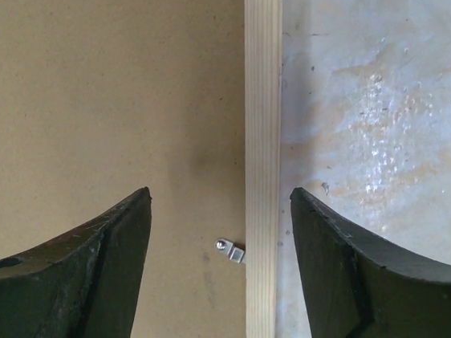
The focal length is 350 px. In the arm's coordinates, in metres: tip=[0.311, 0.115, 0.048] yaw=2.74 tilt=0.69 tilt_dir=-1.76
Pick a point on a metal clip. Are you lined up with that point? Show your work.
Metal clip: pixel (226, 247)
Where the gripper would land if it went straight down: (233, 175)
Gap right in the picture ≈ -0.004 m
Gap up in the picture ≈ -0.043 m
Picture right, in the arm's axes = (cos(yaw), sin(yaw)) = (cos(2.74), sin(2.74)) = (-0.920, 0.391)
Picture up, in the arm's axes = (-sin(yaw), cos(yaw)) = (-0.391, -0.920)
Move = gap right × picture right + gap up × picture up = -0.004 × (-0.920, 0.391) + (-0.043) × (-0.391, -0.920) = (0.020, 0.038) m
Target = tip + move = (0.311, 0.115) + (0.020, 0.038) = (0.331, 0.153) m
Distance to move = √(0.020² + 0.038²) = 0.043 m
Lined up (within 0.02 m)? 0.043 ≥ 0.02, so no
